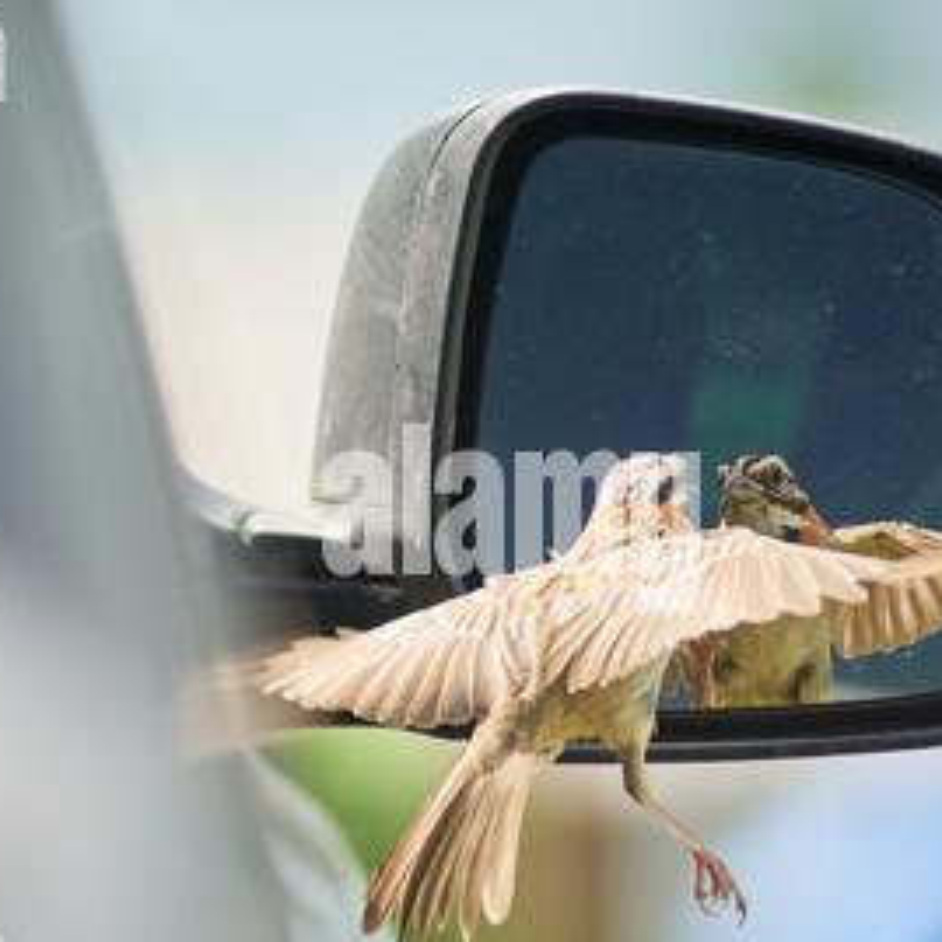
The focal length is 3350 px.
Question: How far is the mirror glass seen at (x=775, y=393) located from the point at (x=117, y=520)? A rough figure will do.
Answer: 27 centimetres.

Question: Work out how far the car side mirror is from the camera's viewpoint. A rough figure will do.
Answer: 88 centimetres.

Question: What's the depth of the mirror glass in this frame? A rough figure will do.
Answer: 89 centimetres.

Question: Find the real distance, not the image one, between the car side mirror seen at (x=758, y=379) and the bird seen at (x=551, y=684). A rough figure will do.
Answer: 10 centimetres.

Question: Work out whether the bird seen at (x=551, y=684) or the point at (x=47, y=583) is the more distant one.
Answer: The bird seen at (x=551, y=684).

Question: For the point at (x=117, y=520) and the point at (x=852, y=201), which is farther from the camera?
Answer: The point at (x=852, y=201).

